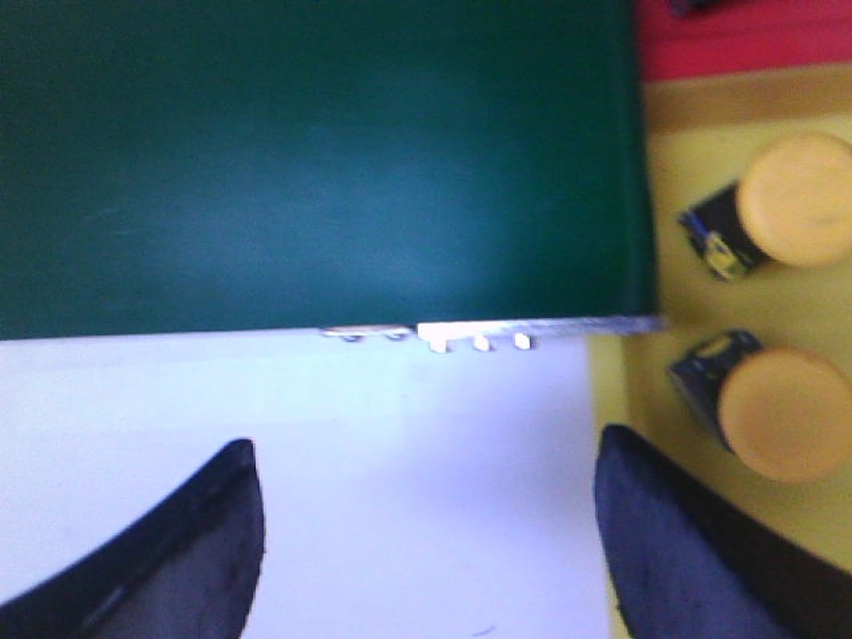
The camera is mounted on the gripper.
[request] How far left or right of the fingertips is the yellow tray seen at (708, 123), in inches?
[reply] right by 4.4 inches
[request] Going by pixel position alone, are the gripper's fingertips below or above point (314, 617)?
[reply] above
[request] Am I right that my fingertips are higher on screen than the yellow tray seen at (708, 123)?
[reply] no
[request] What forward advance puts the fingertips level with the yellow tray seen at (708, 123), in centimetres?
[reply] around 17.9 centimetres
